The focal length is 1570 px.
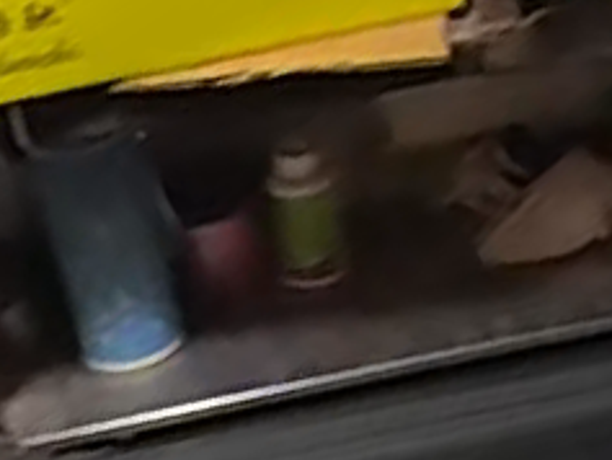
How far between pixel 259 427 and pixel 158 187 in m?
0.182

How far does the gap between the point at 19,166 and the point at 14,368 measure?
5.43 inches

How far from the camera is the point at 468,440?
1.092 meters

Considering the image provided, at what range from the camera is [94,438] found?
1.058m

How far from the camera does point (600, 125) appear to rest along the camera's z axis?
1.200m

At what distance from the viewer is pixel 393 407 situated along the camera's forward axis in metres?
1.094

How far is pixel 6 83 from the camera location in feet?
2.800

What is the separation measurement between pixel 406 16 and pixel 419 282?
0.300 m

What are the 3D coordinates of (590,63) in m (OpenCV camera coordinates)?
(0.211, -0.125, 1.157)

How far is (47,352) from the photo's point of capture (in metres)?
1.122

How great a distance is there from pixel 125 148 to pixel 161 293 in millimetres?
103

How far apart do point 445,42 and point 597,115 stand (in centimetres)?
36.9

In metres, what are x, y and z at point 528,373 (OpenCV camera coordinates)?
(0.156, 0.101, 1.097)

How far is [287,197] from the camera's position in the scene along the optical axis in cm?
112.6

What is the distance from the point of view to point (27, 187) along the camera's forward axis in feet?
3.630

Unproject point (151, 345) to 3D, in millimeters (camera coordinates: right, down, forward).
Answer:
(-106, 79, 1109)

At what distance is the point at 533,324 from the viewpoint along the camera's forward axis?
3.524ft

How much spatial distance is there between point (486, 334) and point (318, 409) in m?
0.128
